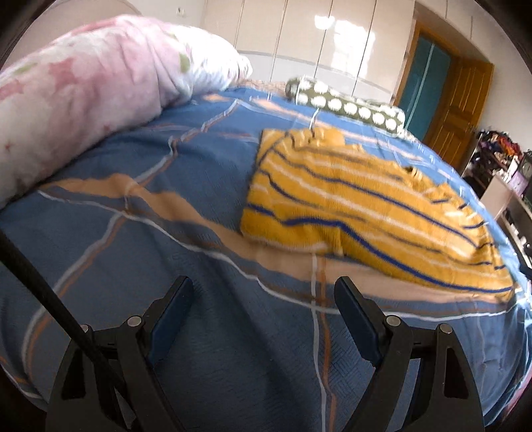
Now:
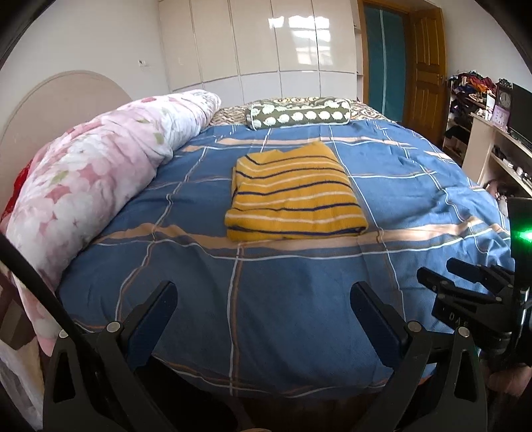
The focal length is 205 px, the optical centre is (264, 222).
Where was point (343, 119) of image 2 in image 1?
[395, 130]
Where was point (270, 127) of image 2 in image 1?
[316, 108]
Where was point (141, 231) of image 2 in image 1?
[109, 187]
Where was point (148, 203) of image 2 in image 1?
[137, 145]
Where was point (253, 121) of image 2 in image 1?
[299, 95]
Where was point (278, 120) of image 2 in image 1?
[328, 104]
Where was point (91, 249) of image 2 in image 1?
[26, 199]
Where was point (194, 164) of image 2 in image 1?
[216, 115]
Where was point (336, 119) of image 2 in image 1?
[388, 128]
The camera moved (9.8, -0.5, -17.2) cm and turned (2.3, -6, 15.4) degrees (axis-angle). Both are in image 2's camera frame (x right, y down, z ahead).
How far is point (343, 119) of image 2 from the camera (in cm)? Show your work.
Match in image 1: (395, 130)
Lens distortion: too large to triangulate
Estimated depth ≈ 69.3 cm
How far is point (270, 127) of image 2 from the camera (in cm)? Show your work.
Match in image 1: (316, 108)
Lens distortion: too large to triangulate
Estimated depth ≈ 71.0 cm
